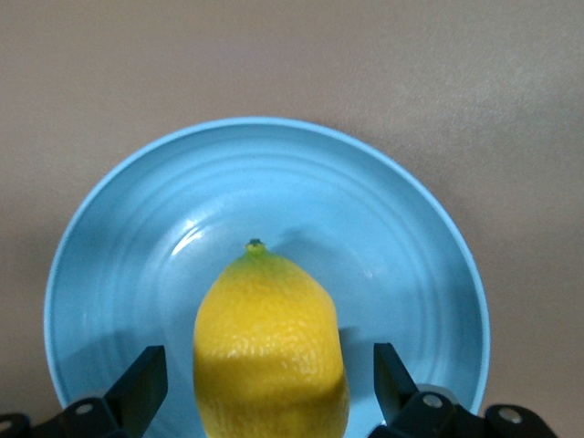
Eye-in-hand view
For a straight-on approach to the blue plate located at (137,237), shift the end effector 6.4cm to the left and 5.1cm up.
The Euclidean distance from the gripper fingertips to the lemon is 5.0cm.
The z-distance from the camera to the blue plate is 16.8cm.
